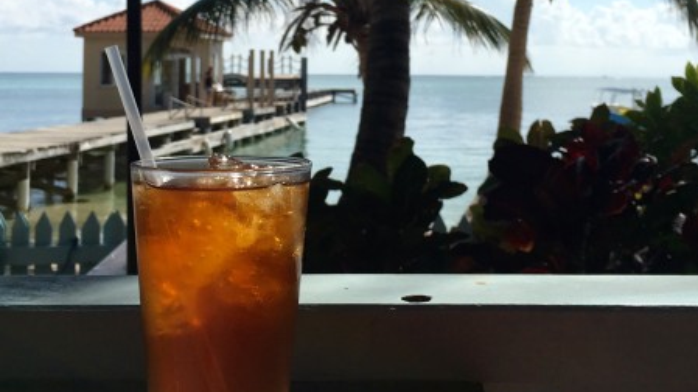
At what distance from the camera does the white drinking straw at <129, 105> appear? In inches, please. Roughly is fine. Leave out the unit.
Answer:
25
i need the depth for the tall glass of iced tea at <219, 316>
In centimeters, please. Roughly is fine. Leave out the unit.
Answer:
59
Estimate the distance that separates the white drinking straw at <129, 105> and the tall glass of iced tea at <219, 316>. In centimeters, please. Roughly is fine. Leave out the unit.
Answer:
12
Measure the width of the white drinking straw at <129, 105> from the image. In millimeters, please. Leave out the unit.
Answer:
6
